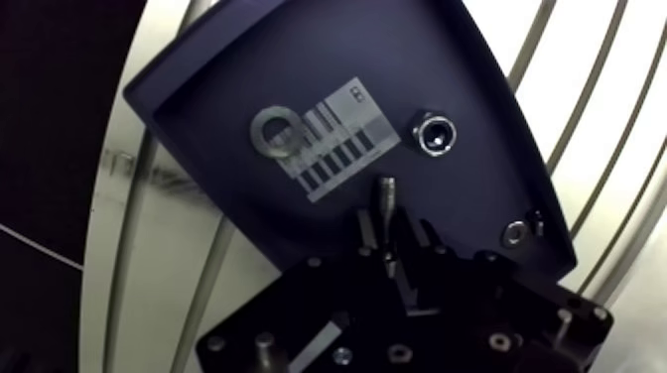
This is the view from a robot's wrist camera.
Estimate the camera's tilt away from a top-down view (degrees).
23°.
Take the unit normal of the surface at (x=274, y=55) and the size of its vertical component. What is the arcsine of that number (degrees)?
88°.
